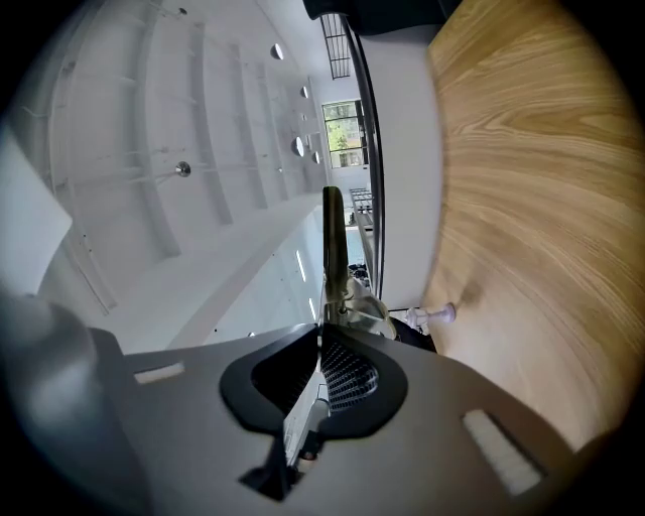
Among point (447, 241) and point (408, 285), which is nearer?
point (447, 241)

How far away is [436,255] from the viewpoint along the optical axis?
585 millimetres

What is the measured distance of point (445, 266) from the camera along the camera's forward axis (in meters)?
0.514

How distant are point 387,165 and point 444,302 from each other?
59.5cm

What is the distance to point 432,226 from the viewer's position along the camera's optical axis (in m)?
0.563

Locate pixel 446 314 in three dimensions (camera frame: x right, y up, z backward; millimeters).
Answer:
(485, -235, -467)

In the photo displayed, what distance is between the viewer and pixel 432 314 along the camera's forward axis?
1.635ft

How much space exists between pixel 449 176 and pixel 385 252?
1.329 ft

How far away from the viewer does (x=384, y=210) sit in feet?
1.903

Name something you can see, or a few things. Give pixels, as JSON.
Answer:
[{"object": "clip", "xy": [332, 247]}]

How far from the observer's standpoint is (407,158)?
46.8 centimetres

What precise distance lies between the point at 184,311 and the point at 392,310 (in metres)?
1.435

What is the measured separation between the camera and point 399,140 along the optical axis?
444mm

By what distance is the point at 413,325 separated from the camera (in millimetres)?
482

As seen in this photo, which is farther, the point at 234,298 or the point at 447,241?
the point at 234,298

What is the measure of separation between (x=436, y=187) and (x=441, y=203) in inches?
2.57

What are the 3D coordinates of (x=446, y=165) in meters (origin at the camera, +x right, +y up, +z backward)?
(0.461, 0.324, -0.418)

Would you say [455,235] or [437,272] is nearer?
[455,235]
